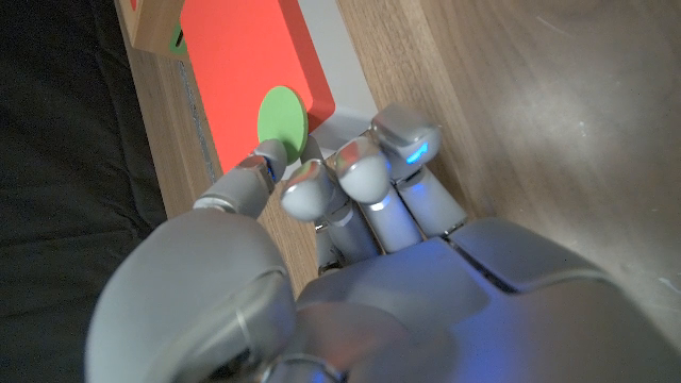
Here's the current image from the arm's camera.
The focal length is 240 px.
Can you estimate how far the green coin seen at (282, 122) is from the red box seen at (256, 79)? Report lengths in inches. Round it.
about 2 inches
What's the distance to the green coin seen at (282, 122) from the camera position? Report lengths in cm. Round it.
about 14 centimetres
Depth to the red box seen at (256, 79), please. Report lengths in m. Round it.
about 0.16 metres
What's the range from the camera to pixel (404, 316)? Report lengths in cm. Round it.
about 6 centimetres
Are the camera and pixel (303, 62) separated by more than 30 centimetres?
no
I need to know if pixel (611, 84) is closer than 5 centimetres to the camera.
no
